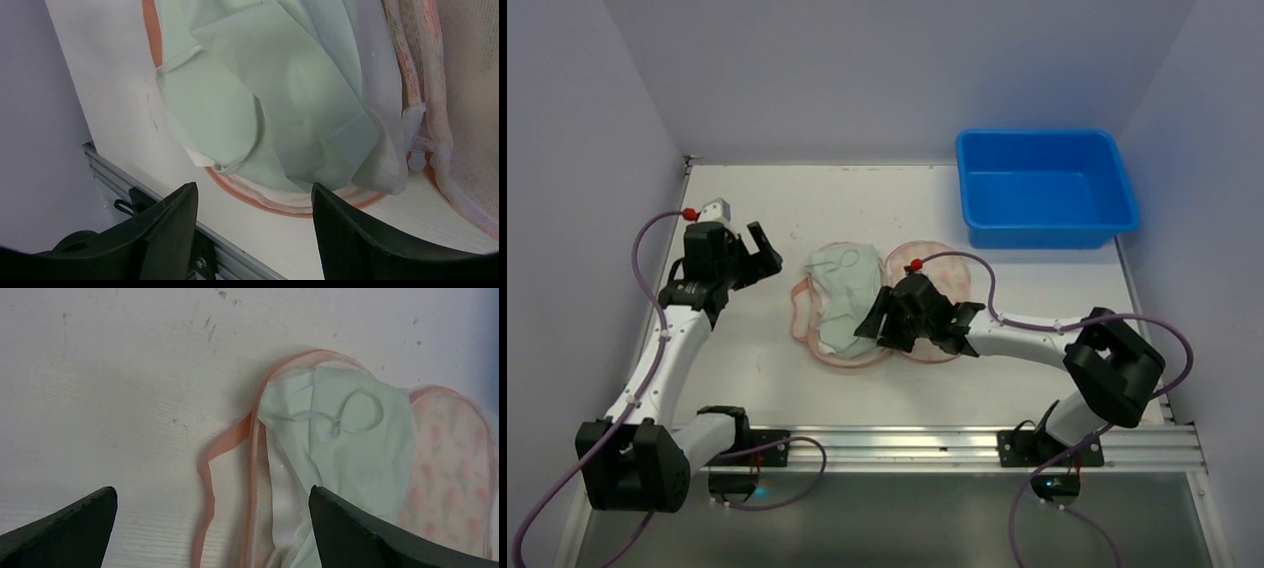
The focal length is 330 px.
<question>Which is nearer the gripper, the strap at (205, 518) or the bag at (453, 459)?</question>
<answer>the strap</answer>
